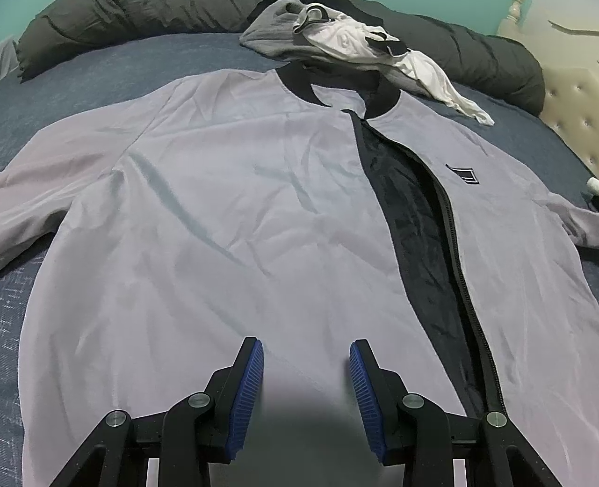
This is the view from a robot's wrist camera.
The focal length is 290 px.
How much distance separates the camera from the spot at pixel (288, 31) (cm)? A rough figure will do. Roughly 45cm from the viewpoint.
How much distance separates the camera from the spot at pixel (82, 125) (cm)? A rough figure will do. The spot at pixel (82, 125) sits about 20cm away.
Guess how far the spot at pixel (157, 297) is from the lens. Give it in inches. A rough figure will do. The depth is 5in.
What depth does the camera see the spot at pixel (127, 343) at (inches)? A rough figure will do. 4in, roughly.
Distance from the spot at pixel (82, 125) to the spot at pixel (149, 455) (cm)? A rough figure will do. About 28cm, straight-line.
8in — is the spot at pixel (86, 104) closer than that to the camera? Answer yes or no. No.
